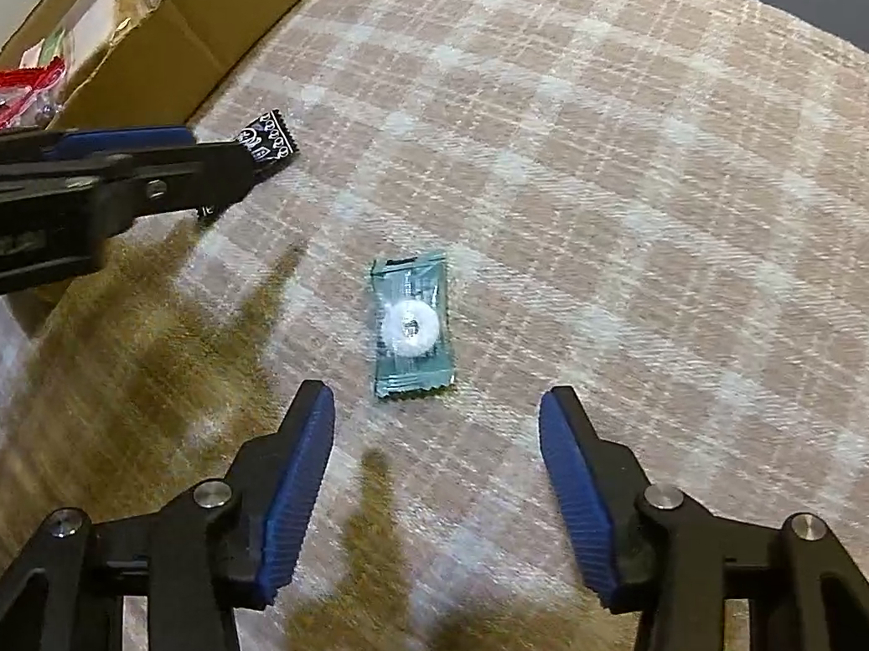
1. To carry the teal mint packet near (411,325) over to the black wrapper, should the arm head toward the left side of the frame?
yes
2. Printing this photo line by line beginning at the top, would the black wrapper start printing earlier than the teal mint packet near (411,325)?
yes
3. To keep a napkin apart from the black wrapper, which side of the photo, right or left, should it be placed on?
right
